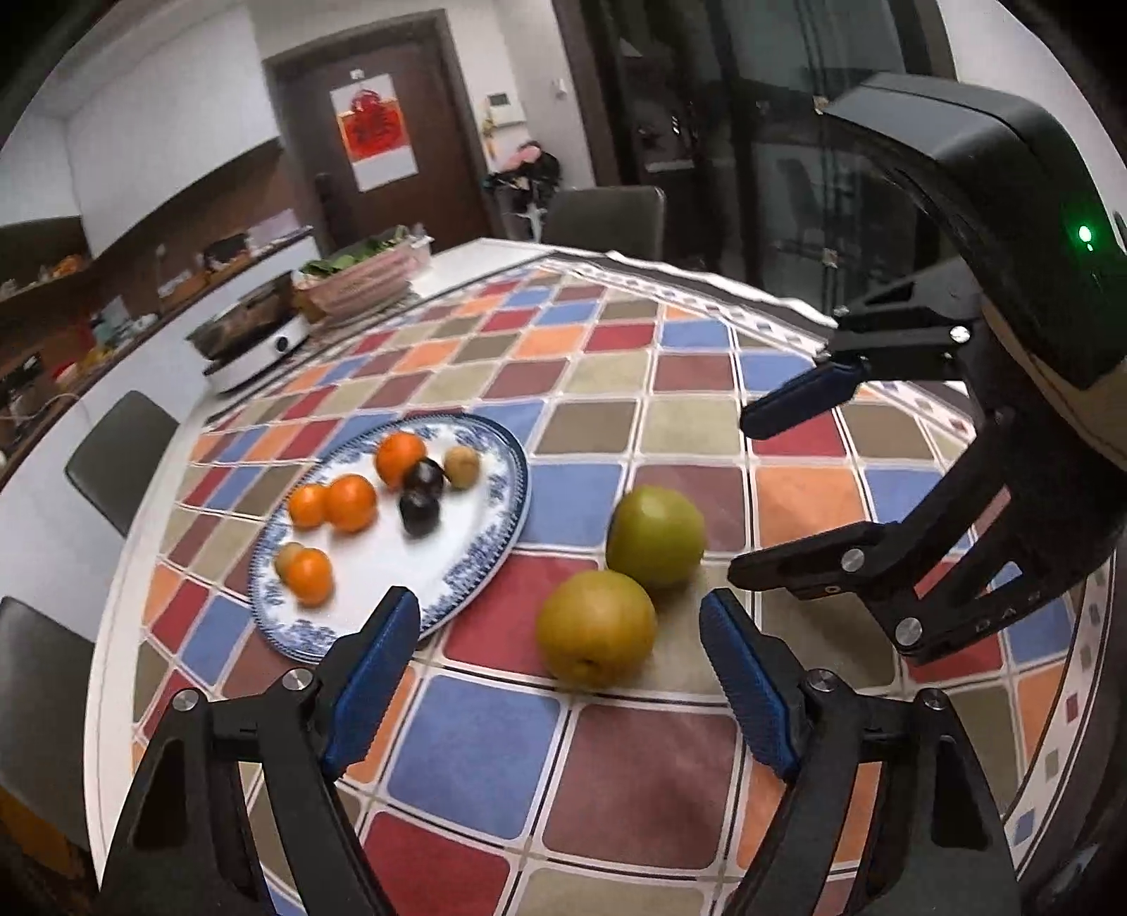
[request] If the robot picked up the blue-rimmed white plate seen at (395,564), which way would it have to carry it in the image to reach the electric cooker, down or up?
(A) up
(B) down
[reply] (A)
[request] The green apple: which way does the electric cooker have to move to get there, right or left?
(A) right
(B) left
[reply] (A)
[request] Compared with the blue-rimmed white plate seen at (395,564), is the yellow-brown pear farther from the camera or closer to it?
(A) farther
(B) closer
[reply] (B)
[request] Direction check: does moving the blue-rimmed white plate seen at (395,564) to the yellow-brown pear mean going left or right in the image?
(A) left
(B) right
[reply] (B)
[request] Can you confirm whether the yellow-brown pear is wider than 0.08 m?
(A) No
(B) Yes
[reply] (A)
[request] Take the electric cooker as the reference point: in the frame, is the green apple up or down from it?
(A) up
(B) down
[reply] (B)
[request] To end up at the blue-rimmed white plate seen at (395,564), does the electric cooker have to move farther from the camera or closer to it?
(A) closer
(B) farther
[reply] (A)
